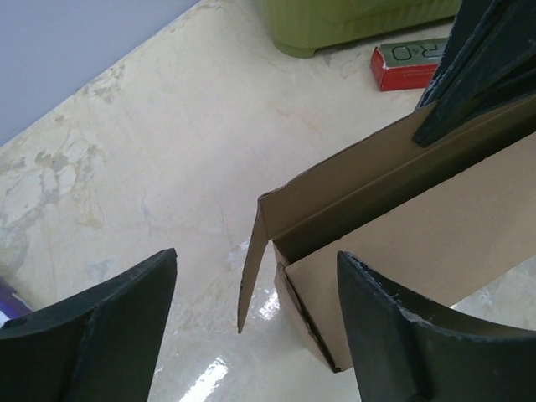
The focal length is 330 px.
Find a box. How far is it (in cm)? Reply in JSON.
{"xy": [406, 64], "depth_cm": 42.2}
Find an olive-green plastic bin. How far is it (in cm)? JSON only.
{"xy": [304, 27], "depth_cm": 42.8}
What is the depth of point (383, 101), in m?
0.450
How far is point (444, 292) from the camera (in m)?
0.171
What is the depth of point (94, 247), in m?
0.383
